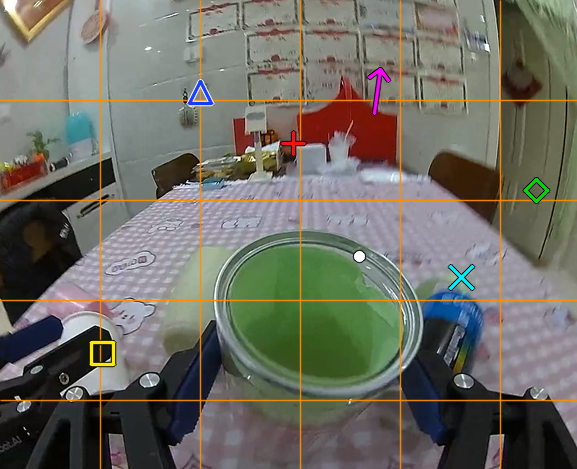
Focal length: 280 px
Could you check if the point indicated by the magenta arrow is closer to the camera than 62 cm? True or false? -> False
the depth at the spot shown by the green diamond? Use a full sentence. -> The spot shown by the green diamond has a depth from the camera of 151.8 cm.
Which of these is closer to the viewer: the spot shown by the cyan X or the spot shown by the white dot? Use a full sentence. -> Comparing the spot shown by the cyan X with the spot shown by the white dot, the nearer to the camera is the spot shown by the white dot.
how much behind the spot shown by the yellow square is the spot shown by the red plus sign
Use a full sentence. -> From the viewpoint, the spot shown by the red plus sign is farther than the spot shown by the yellow square by approximately 119.8 cm.
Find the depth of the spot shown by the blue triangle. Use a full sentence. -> The estimated depth of the spot shown by the blue triangle from the camera is 122.9 cm.
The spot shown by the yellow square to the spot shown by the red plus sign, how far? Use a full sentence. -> The actual distance between the spot shown by the yellow square and the spot shown by the red plus sign is close to 130.1 cm.
